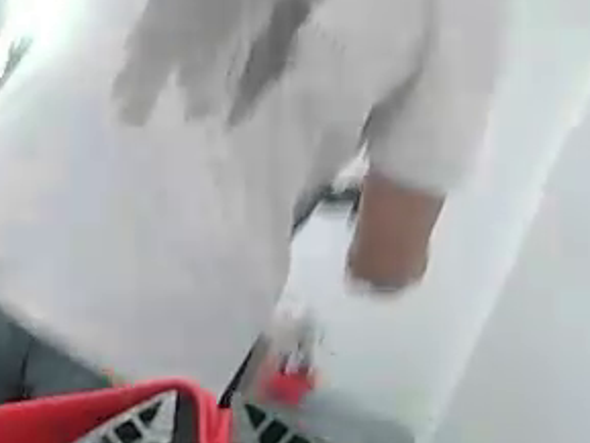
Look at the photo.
Q: How far is pixel (23, 264) from me, looking through this camera, in millimeters? Number only.
A: 801
Q: How far is pixel (282, 78) from me, looking through this camera, in millimeters? Number only.
A: 819
Q: How far is pixel (9, 123) from me, looking through this camera, in millimeters? Number only.
A: 799
Q: How far is pixel (103, 7) from me, looking through this camera, in millimeters? Number only.
A: 780
Q: How far is pixel (525, 423) from me, looking through this camera, in millimeters? Number only.
A: 2091
